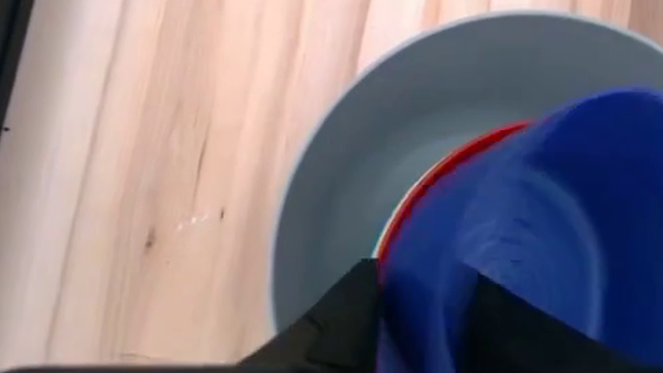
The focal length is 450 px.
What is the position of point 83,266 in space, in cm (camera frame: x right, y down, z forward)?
(-9.2, 3.0, 17.2)

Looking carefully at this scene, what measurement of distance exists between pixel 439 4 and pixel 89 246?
6.55 inches

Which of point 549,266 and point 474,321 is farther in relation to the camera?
point 549,266

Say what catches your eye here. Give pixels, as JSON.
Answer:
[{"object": "red bowl", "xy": [442, 169]}]

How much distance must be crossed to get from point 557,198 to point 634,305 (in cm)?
4.2

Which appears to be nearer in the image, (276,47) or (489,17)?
(489,17)

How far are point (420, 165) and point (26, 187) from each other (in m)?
0.14

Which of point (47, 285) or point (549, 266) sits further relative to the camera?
point (47, 285)

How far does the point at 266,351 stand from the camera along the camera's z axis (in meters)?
0.06

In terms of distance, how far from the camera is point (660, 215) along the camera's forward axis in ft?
0.41

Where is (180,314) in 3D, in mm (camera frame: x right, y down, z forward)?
(-56, 49, 171)

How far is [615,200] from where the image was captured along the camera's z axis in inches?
5.15

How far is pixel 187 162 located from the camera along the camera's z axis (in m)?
0.18

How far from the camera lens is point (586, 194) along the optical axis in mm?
134

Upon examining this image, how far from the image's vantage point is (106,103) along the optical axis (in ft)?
0.58

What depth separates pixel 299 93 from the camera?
17.9 cm

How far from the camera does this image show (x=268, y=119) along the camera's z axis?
0.18m

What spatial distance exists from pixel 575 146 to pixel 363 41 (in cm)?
9.3
